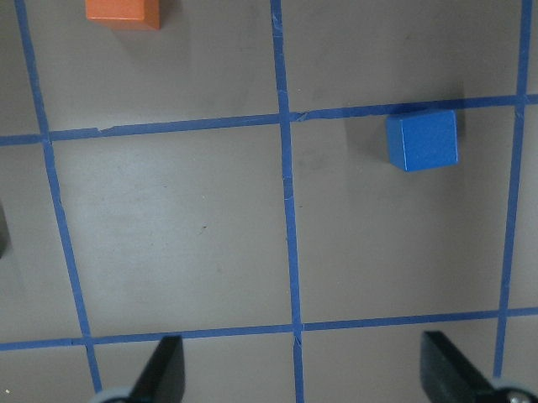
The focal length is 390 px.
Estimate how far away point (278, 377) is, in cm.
46.6
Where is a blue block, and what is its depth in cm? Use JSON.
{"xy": [421, 138], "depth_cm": 34.6}
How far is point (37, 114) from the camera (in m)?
0.391
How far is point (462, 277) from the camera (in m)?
0.434
